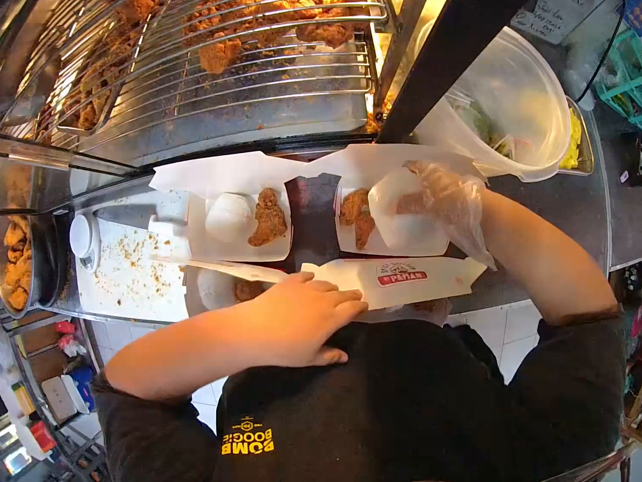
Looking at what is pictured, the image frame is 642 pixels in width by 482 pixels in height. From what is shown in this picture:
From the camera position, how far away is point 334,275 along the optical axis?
35.9cm

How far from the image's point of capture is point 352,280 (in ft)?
1.134

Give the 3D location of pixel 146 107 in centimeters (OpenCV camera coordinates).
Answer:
(-31.5, -24.0, 35.2)

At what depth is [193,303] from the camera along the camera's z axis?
0.434 meters

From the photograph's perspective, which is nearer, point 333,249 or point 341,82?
point 341,82

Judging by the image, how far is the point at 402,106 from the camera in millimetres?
276

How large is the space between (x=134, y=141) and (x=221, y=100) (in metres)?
0.181

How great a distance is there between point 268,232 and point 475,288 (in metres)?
0.380

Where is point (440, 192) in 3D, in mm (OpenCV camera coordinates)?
(119, -49, 242)

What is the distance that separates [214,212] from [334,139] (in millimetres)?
245

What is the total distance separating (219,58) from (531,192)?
0.614 meters

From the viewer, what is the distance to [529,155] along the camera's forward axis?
12.40 inches

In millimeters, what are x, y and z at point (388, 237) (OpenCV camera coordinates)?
(82, -4, 312)

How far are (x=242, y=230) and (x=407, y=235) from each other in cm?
28.5

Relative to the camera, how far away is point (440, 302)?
1.331 ft

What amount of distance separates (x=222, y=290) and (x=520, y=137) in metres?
0.674

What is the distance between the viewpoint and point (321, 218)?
0.470 m

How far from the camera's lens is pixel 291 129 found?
1.134 ft

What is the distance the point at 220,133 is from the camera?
0.348 m
